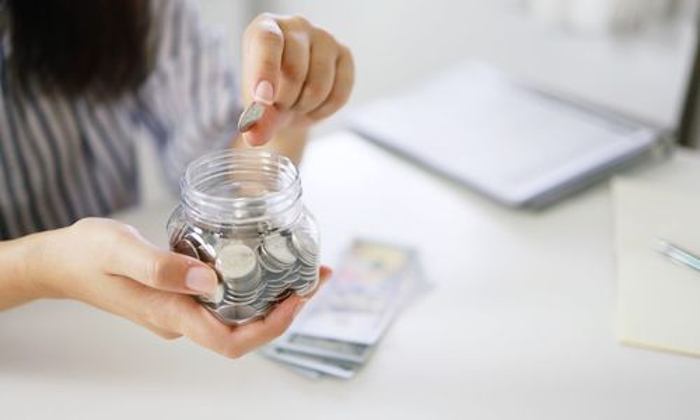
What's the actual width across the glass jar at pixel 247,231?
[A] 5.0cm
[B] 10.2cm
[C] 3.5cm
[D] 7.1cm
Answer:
D
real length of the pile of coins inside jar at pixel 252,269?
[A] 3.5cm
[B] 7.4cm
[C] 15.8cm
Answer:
B
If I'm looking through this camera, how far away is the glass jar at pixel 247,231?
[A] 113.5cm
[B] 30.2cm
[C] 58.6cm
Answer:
C
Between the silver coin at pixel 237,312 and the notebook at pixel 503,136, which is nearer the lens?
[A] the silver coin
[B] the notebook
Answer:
A
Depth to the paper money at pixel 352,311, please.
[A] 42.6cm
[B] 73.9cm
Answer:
B
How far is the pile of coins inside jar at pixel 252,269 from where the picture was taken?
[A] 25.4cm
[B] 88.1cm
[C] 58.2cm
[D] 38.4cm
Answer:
C
